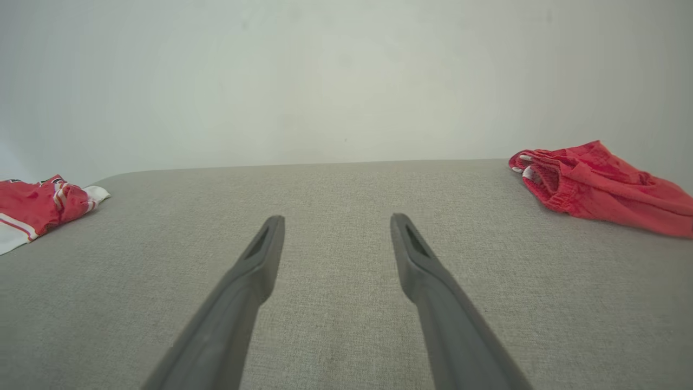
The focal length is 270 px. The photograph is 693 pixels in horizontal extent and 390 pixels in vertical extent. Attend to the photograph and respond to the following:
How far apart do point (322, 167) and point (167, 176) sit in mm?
303

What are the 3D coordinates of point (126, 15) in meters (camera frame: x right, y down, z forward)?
(-0.475, -0.385, 0.551)

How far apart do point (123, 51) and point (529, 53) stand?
85.9 cm

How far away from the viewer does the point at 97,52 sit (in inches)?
23.69

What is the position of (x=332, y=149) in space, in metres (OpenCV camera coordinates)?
(-0.031, -0.100, 0.626)

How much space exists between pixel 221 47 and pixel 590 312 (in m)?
0.695

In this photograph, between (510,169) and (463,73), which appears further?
(463,73)

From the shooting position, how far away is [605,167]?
26.3 cm

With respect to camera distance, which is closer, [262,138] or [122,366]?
[122,366]

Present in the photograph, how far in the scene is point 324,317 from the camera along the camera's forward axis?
0.206 m

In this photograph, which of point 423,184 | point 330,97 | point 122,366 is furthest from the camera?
point 330,97

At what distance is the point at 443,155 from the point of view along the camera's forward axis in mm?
591

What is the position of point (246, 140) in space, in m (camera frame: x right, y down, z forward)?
(-0.242, -0.128, 0.648)

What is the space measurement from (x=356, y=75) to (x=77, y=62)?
0.697m

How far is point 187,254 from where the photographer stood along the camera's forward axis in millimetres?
279

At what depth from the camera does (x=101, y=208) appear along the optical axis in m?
0.406

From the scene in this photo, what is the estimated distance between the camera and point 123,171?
76.9 centimetres

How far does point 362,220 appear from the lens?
0.978ft

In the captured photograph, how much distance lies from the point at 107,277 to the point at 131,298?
0.181 ft

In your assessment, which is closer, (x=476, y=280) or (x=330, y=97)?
(x=476, y=280)

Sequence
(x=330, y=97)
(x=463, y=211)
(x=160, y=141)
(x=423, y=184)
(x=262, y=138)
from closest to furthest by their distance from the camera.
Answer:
(x=463, y=211) < (x=423, y=184) < (x=330, y=97) < (x=262, y=138) < (x=160, y=141)

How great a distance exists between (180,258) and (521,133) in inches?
24.76

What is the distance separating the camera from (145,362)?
0.636 feet
